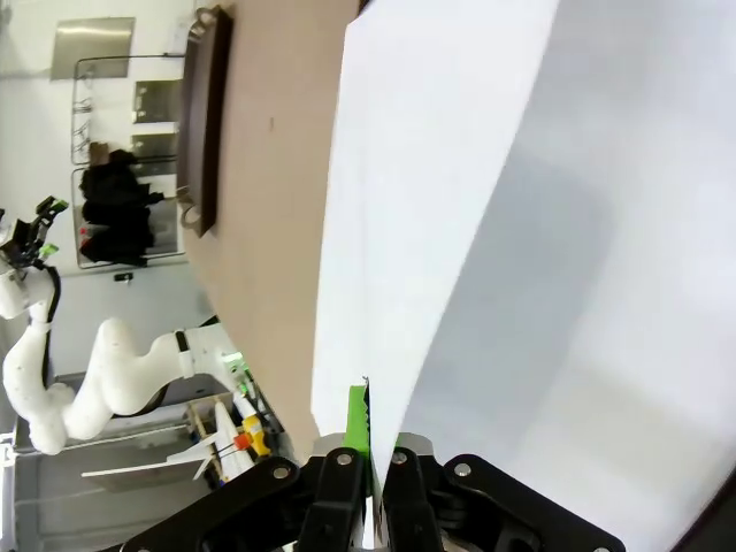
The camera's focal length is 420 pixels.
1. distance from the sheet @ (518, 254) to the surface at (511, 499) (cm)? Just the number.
12.9
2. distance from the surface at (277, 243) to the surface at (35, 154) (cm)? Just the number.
429.3
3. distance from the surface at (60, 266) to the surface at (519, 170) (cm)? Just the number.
484.3
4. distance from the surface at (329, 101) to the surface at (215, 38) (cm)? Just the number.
35.8
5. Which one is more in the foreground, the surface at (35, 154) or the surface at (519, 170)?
surface at (519, 170)
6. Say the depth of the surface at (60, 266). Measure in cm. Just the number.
359.5
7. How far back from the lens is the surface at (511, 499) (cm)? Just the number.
8.2
